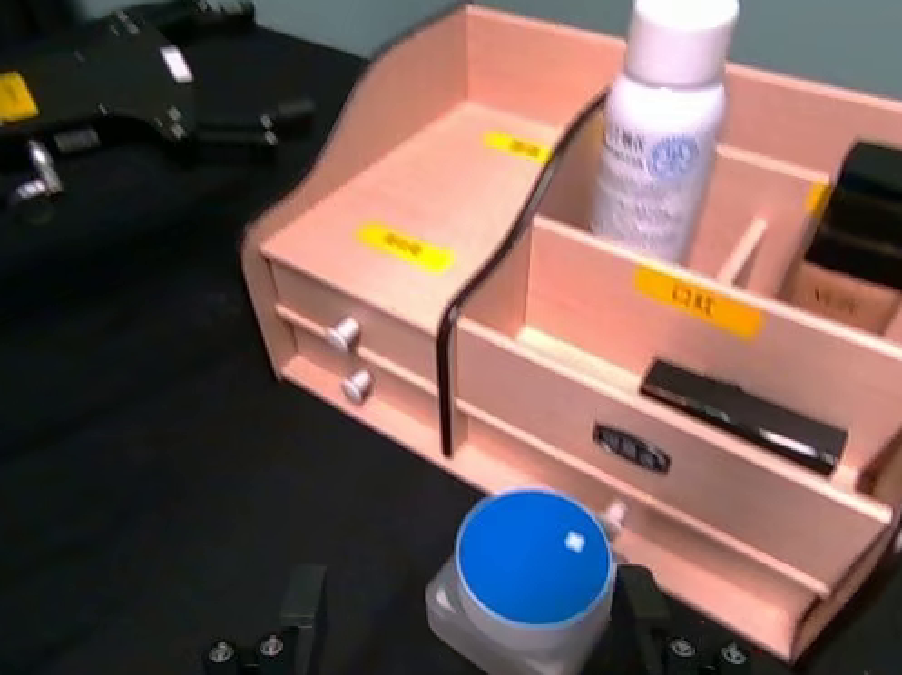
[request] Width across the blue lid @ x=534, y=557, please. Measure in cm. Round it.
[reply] 5cm
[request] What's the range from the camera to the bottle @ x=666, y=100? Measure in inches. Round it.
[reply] 10in
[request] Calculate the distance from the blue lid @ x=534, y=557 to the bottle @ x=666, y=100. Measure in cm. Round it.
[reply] 17cm
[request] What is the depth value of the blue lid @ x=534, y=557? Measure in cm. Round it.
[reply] 25cm
